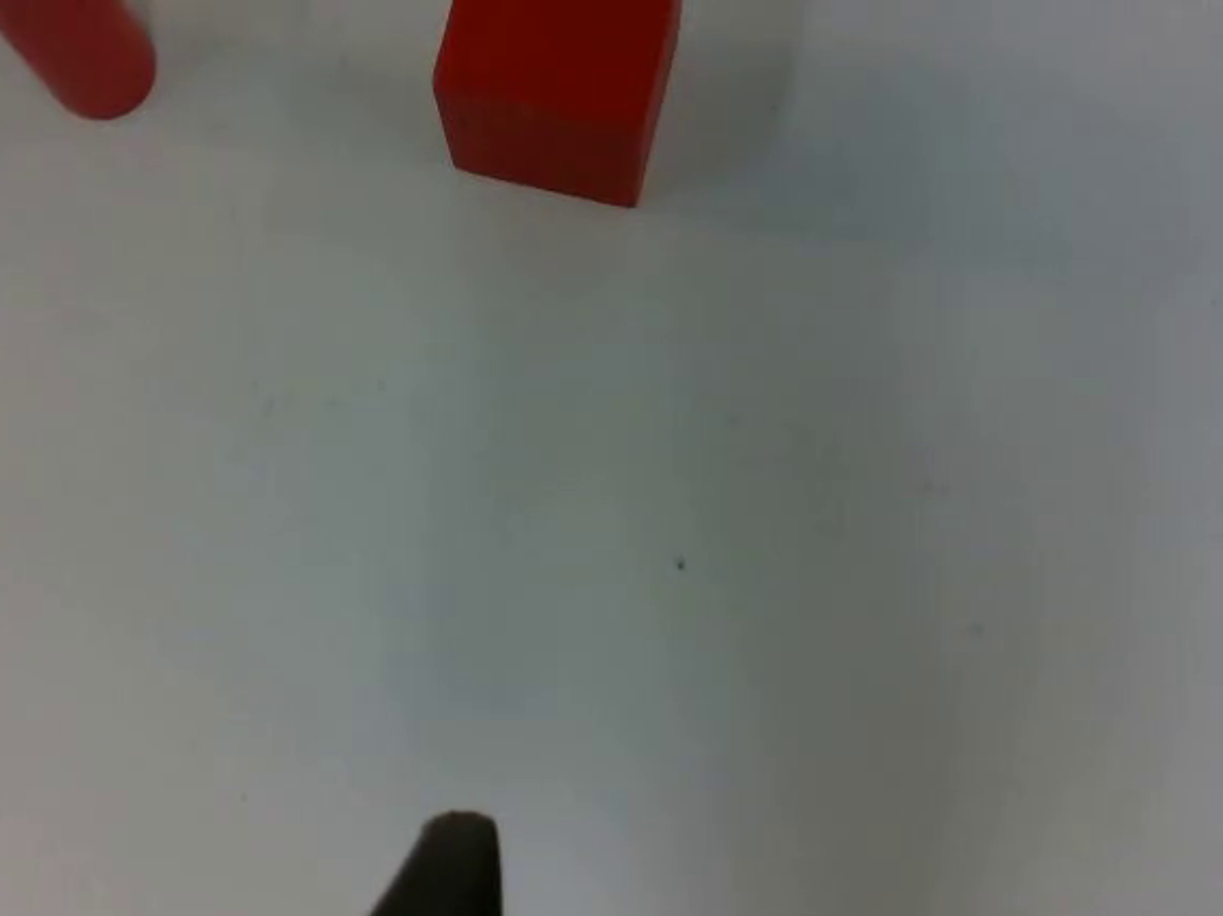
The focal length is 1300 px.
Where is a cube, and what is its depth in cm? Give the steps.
Position in the image: (550, 86)
Opposite edges: (438, 57), (660, 105)
Apparent span = sqrt((660 - 438)**2 + (105 - 57)**2) = 227 px
Physical span ~ 5.2 cm
Distance = focal length * physical span / apparent span = 1300 * 5.2 / 227 = 29.8 cm
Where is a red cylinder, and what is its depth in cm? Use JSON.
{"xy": [89, 48], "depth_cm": 32.0}
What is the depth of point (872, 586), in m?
0.323
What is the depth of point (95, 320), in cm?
34.3
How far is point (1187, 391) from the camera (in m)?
0.326
